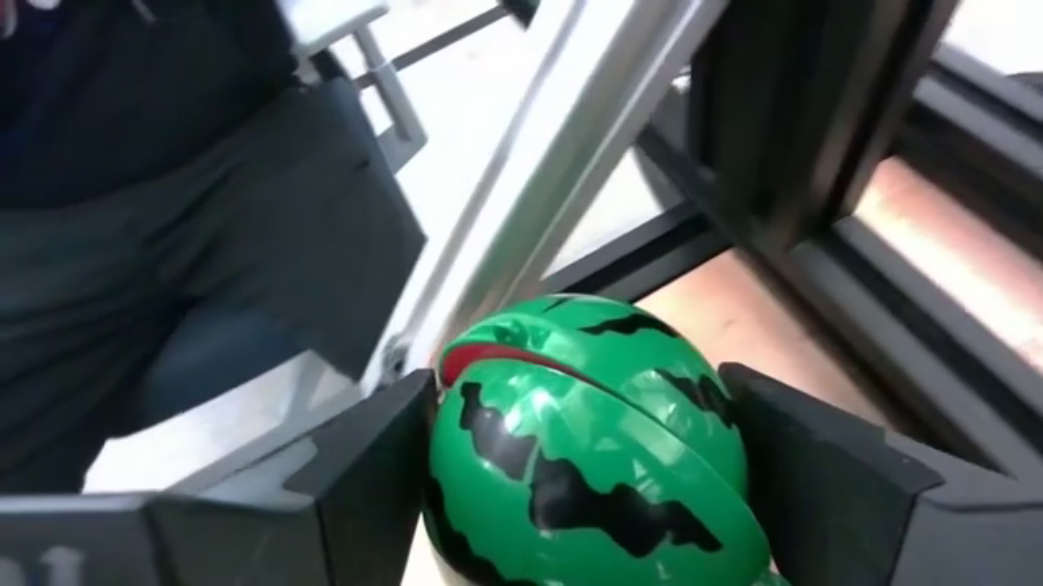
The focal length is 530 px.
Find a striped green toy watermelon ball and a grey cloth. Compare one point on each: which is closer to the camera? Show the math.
Striped green toy watermelon ball: at (584, 490), depth ≈ 6.7 cm
Grey cloth: at (272, 230), depth ≈ 49.7 cm
Comparison: 6.7 < 49.7
Answer: striped green toy watermelon ball
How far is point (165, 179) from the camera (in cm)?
46.4
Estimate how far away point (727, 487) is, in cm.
7.0
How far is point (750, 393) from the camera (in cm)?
9.2
